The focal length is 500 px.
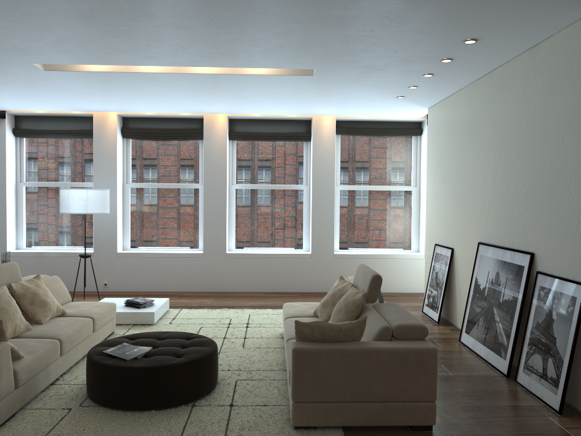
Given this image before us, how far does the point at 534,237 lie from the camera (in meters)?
4.50

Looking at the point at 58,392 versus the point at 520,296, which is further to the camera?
the point at 520,296

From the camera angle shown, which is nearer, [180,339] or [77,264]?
[180,339]

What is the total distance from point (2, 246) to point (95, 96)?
3.37m

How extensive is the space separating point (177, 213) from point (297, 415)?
5986mm

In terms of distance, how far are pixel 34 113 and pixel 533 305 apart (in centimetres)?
801

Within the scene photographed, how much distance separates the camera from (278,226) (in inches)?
352

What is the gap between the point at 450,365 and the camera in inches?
192

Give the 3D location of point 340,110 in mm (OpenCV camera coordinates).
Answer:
(785, -1680, 7862)

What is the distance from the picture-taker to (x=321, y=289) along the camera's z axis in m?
8.66

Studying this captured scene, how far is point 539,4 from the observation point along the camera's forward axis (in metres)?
3.58

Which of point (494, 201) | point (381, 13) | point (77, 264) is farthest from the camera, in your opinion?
point (77, 264)

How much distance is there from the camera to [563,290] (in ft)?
13.1

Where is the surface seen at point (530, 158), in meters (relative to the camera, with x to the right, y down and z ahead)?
(2.19, -0.54, 4.59)

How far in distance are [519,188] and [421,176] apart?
4.16m

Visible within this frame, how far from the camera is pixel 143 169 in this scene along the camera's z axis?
8.85 meters

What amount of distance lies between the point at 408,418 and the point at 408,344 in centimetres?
49

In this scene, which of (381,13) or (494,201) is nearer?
(381,13)

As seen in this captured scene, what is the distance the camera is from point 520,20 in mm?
3897

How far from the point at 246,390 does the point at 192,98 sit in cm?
436

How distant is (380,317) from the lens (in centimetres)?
388

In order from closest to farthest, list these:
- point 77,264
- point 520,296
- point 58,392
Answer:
point 58,392
point 520,296
point 77,264

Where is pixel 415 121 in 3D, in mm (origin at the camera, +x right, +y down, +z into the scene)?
(2189, -1700, 8842)
